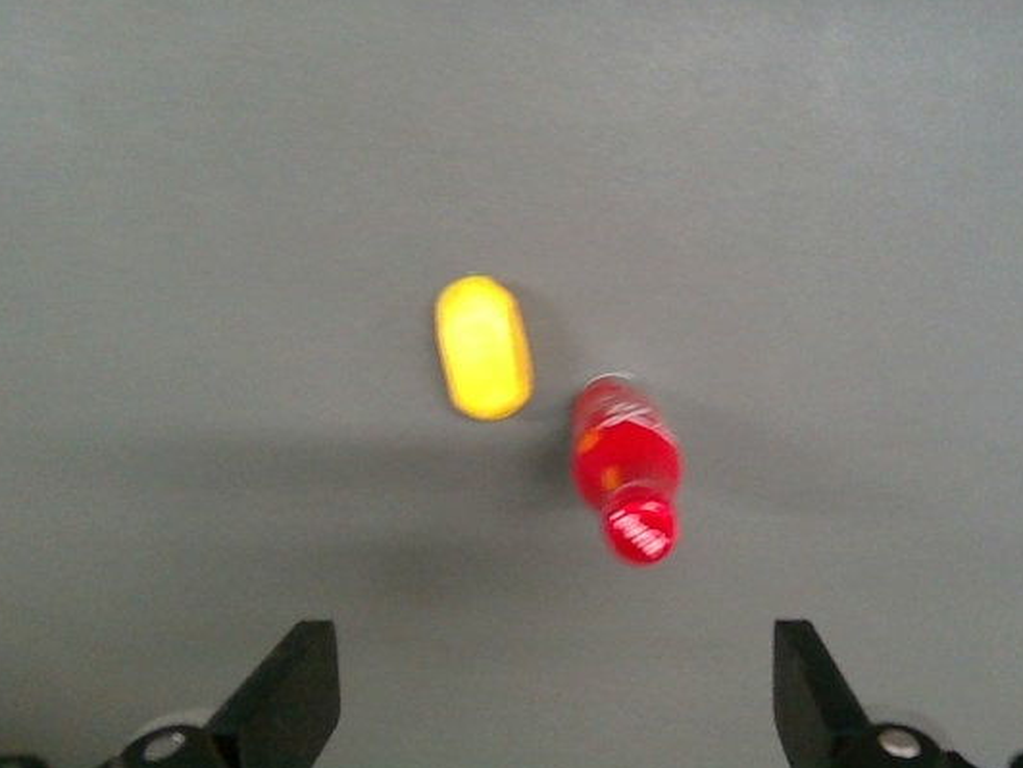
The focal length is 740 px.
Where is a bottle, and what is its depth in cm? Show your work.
Pixel: (625, 451)
Opposite edges: (572, 469), (679, 469)
Apparent size = 679 − 572 = 107 px
True size ≈ 4.9 cm
Depth = focal length × true size / apparent size = 740 × 4.9 / 107 = 33.9 cm
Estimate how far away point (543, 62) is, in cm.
41.6
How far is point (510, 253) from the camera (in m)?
0.435
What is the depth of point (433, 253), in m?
0.432
